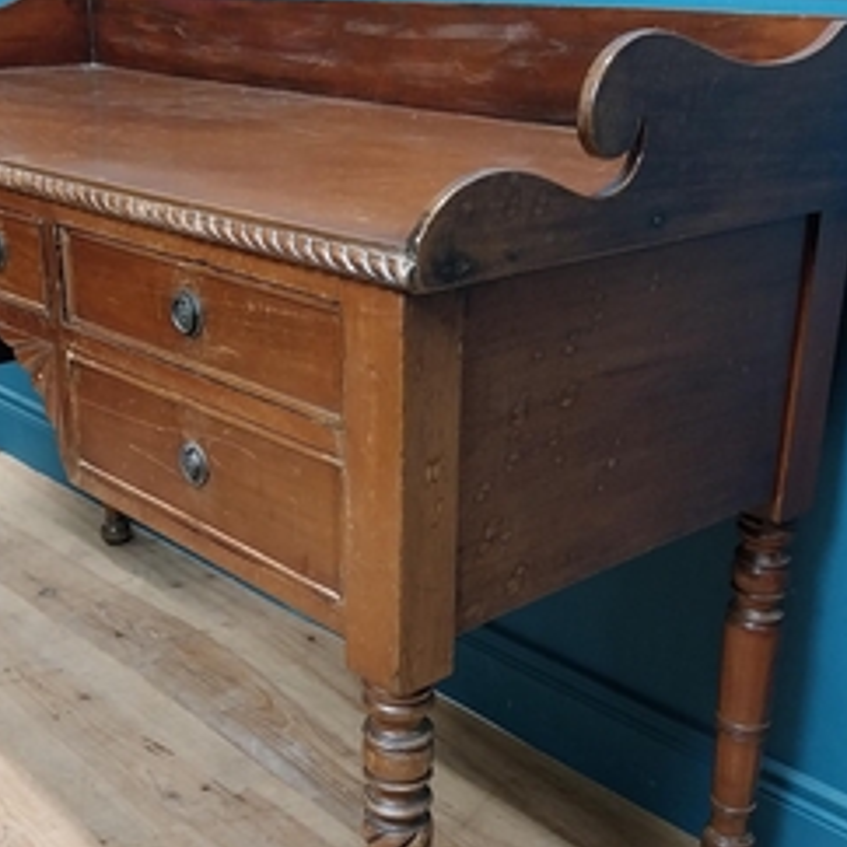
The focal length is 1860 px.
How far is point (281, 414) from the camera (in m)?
1.834
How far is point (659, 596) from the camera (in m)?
2.518
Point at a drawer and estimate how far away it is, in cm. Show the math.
Location: (211, 320)
Endpoints: (68, 267), (341, 369)
Apparent size = √((341 − 68)² + (369 − 267)²) = 291 px
Actual size ≈ 29.5 cm
Distance = focal length × actual size / apparent size = 1860 × 29.5 / 291 = 188.6 cm
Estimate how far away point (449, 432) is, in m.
1.733
